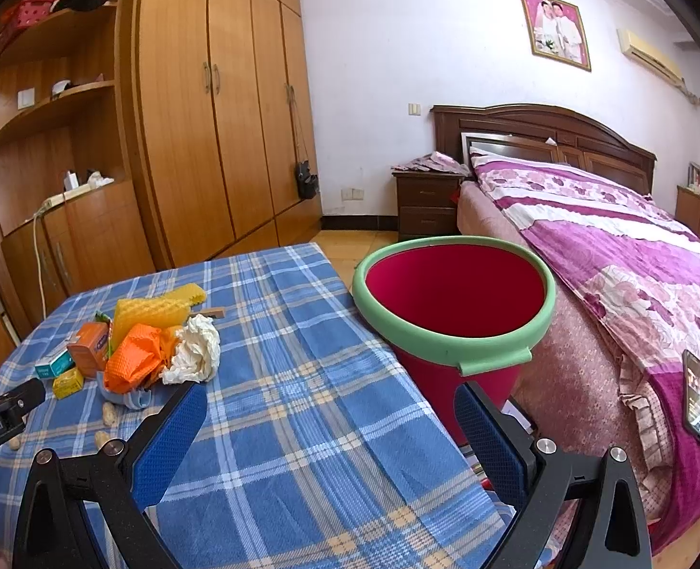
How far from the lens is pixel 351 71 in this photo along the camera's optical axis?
70.98 inches

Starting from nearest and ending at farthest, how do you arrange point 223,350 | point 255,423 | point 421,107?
point 255,423 < point 223,350 < point 421,107

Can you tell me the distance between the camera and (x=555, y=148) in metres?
1.592

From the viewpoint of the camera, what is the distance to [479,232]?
45.52 inches

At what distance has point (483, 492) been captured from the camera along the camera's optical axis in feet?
0.447

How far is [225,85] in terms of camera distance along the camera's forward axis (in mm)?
1025

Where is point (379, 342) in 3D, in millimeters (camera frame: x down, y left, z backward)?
(55, -28, -278)

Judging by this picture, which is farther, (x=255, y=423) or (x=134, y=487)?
(x=255, y=423)

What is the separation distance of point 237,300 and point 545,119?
7.688 feet

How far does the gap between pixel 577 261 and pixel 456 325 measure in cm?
35.9

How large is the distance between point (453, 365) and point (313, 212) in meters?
2.088

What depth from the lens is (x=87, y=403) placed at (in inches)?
7.66

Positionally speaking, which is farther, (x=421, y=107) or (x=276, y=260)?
(x=421, y=107)

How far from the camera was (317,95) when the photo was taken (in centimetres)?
193.2

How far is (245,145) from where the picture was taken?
1258mm

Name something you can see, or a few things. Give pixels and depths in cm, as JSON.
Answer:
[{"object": "red bin", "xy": [455, 301], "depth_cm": 46.0}, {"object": "orange box", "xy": [89, 346], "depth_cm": 20.9}]

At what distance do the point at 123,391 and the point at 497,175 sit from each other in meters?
1.888

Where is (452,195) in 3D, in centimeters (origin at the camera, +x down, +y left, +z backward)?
(-57.1, -65.5, -176.0)
